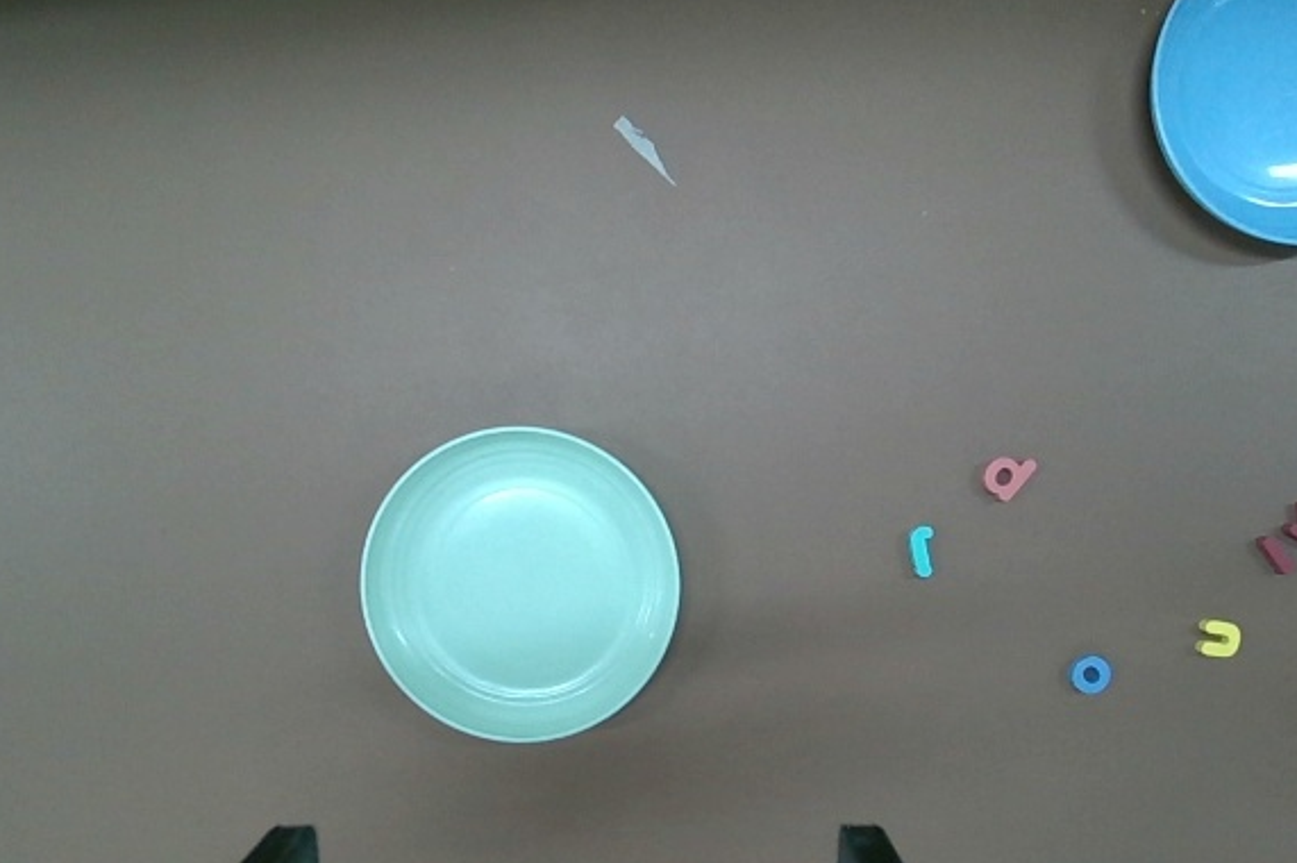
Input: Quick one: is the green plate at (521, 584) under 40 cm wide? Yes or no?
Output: yes
